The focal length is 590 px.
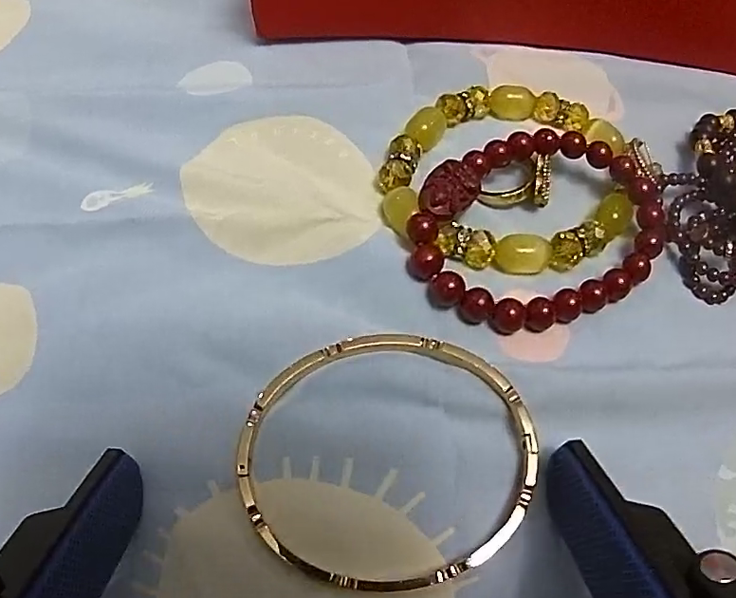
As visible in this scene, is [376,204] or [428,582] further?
[376,204]

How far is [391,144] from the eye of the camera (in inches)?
6.06

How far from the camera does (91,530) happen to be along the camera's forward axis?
0.285ft

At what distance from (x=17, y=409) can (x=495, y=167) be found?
13.4 cm

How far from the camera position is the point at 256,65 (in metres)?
0.173

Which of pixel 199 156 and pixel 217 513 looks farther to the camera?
pixel 199 156

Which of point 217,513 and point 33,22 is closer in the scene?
point 217,513

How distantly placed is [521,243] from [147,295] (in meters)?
0.092

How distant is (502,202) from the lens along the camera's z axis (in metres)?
0.150

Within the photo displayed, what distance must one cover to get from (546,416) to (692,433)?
0.127ft

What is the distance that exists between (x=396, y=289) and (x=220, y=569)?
0.243 ft

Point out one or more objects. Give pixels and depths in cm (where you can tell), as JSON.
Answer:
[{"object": "red bead bracelet", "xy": [538, 317]}, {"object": "thin gold bangle", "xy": [386, 341]}, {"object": "yellow bead bracelet", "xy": [509, 103]}, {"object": "spotted blue cloth", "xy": [7, 165], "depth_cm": 15.3}]

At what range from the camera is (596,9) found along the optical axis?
16.4 cm

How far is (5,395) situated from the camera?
12.1cm

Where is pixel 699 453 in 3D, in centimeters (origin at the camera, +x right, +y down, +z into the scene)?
(7.9, 3.7, 11.9)

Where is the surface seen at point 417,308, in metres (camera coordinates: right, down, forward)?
(0.012, 0.002, 0.135)

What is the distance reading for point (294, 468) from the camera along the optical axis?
0.117 meters

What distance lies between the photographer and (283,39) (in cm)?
17.9
